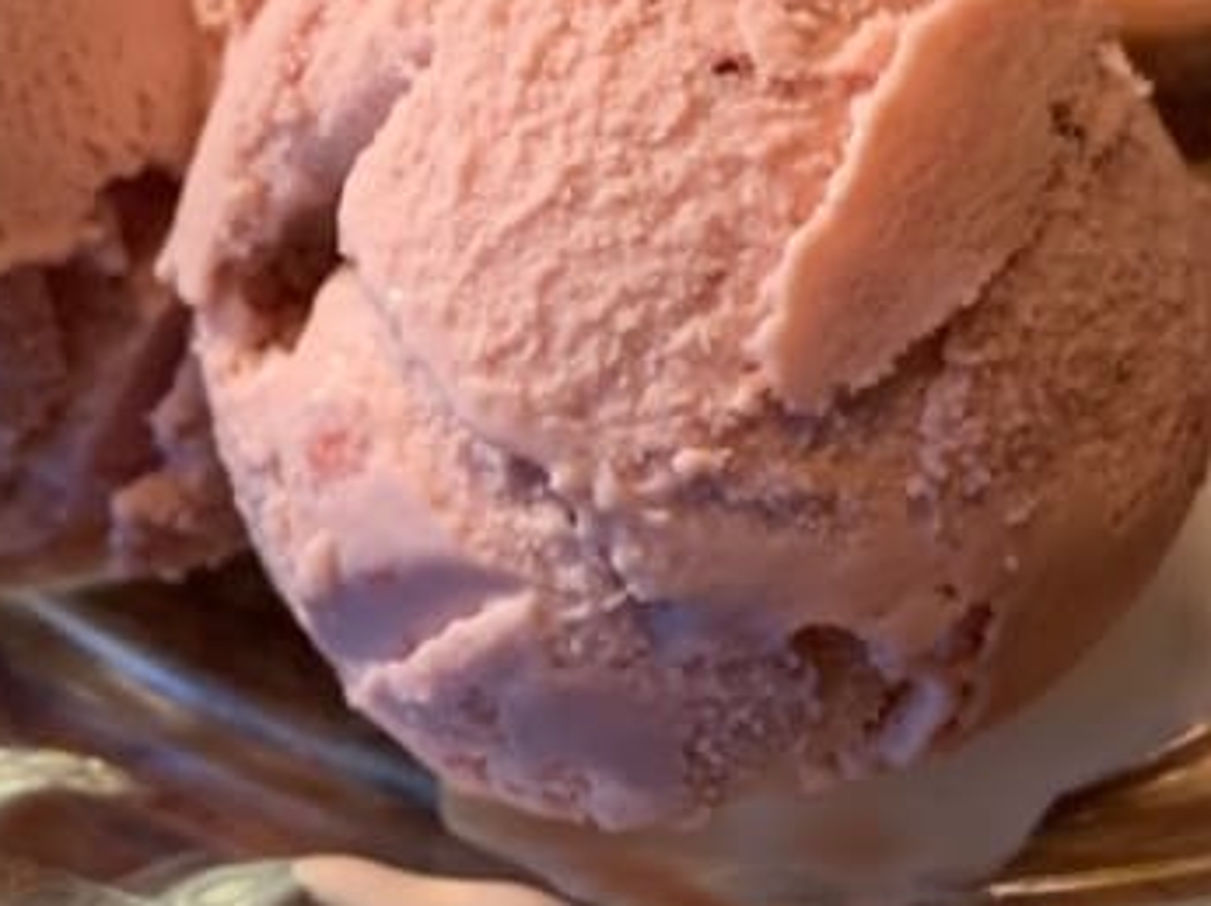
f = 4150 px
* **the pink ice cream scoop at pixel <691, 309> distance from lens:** 8.4 inches
